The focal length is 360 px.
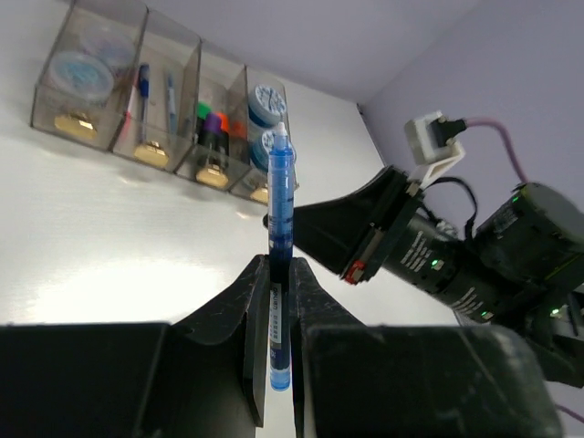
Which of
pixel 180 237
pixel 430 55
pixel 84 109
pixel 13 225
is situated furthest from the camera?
pixel 430 55

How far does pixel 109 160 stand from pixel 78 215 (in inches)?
3.30

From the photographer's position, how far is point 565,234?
0.232 metres

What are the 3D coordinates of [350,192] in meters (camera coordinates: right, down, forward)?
(0.112, -0.064, 0.712)

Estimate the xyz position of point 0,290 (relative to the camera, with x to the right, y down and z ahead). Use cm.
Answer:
(-24.7, 5.6, 29.6)

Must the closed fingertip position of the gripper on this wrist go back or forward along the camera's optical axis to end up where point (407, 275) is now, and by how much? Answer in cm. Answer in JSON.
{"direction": "forward", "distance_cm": 14.4}

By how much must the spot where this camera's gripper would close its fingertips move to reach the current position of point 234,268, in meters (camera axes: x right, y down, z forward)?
(-0.070, 0.040, 0.305)

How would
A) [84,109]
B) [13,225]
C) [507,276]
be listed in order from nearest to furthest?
[507,276]
[13,225]
[84,109]

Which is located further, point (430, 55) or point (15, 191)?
point (430, 55)

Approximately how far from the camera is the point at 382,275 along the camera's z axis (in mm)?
648

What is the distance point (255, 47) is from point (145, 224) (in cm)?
43.9

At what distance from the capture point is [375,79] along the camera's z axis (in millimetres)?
884

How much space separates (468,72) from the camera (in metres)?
0.773

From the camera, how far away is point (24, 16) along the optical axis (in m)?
0.433

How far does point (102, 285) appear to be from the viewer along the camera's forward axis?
34.8cm

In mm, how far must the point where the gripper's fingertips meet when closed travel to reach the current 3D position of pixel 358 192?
160

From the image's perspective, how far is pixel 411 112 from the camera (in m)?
0.874

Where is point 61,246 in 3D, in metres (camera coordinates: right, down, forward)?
(-0.224, 0.022, 0.340)

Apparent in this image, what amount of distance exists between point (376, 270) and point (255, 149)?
11.10 inches

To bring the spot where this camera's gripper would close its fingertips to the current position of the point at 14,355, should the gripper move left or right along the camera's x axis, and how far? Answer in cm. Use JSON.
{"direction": "left", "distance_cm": 2.0}

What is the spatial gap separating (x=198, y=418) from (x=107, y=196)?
399 mm

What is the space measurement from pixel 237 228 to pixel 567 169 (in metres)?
0.614

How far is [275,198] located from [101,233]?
1.012 ft

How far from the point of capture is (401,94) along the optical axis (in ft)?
2.924

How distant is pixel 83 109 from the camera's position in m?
0.363

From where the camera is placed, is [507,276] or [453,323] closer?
[507,276]
